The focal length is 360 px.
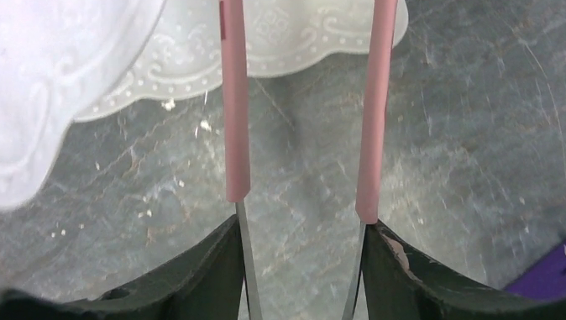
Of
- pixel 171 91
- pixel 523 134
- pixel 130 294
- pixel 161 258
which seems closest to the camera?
pixel 130 294

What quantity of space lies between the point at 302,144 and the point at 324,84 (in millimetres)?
40

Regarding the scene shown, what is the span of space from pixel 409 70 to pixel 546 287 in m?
0.18

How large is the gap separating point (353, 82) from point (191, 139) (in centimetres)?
10.7

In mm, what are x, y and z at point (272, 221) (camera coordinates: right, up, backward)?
(-7, -42, -248)

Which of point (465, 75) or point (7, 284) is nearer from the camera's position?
point (465, 75)

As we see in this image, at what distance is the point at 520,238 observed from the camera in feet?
0.82

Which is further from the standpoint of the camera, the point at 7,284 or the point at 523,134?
the point at 7,284

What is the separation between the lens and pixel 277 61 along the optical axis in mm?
200

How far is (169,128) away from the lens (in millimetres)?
232

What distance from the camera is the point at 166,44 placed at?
211 millimetres

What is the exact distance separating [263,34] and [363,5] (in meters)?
0.06

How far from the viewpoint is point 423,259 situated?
0.09m

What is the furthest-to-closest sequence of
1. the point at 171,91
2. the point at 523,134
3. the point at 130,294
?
the point at 523,134
the point at 171,91
the point at 130,294

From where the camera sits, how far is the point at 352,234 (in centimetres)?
25.0

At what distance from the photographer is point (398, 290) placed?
0.08 m

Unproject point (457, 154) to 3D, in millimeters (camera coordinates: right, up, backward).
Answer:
(116, 3, -234)

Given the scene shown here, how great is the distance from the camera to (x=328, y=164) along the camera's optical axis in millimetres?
237

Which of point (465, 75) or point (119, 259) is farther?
point (119, 259)

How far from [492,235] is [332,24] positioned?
0.18m

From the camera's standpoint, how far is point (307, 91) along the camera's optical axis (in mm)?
224

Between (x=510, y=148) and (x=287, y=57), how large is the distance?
0.16 metres

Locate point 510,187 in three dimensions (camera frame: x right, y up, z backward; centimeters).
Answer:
(15.8, -1.9, -23.9)
